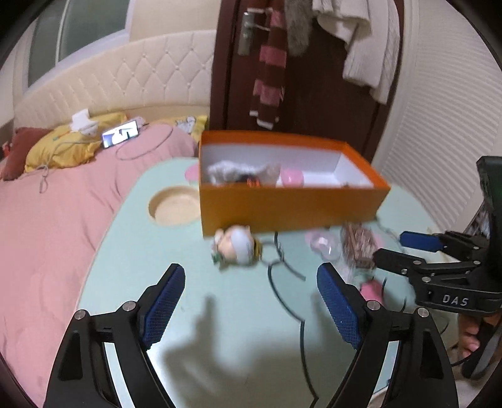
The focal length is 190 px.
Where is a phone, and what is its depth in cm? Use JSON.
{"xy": [126, 131], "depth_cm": 60.7}
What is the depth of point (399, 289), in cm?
16.9
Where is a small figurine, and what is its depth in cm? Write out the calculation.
Pixel: (234, 245)
Opposite edges: (234, 225), (238, 264)
Apparent span = √((238 - 234)² + (264 - 225)²) = 39 px
Physical span ≈ 3.4 cm
Depth = focal length × physical span / apparent span = 190 × 3.4 / 39 = 16.6 cm
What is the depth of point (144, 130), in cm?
64.0
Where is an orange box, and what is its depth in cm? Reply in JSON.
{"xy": [342, 189], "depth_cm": 18.5}
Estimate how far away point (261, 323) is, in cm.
14.0
